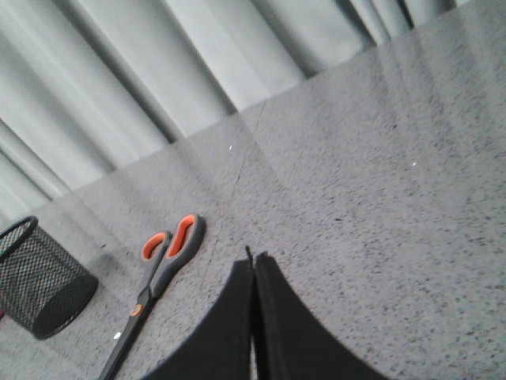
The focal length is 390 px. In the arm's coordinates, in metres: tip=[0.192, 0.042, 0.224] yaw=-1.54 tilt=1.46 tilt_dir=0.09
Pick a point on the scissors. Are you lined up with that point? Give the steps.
Scissors: pixel (154, 280)
Where the gripper would land if lowered vertically: below the image
Gap right in the image ≈ -0.161 m
Gap up in the image ≈ 0.182 m
Image right, in the arm's axes = (cos(yaw), sin(yaw)) = (cos(-1.54), sin(-1.54)) = (0.031, -1.000)
Image up, in the arm's axes = (-sin(yaw), cos(yaw)) = (1.000, 0.031)
Move = gap right × image right + gap up × image up = -0.161 × (0.031, -1.000) + 0.182 × (1.000, 0.031) = (0.177, 0.167) m
Target = tip + move = (0.192, 0.042) + (0.177, 0.167) = (0.369, 0.209) m
Length of the move = √(0.177² + 0.167²) = 0.243 m
Lined up (within 0.02 m)? 0.243 ≥ 0.02, so no
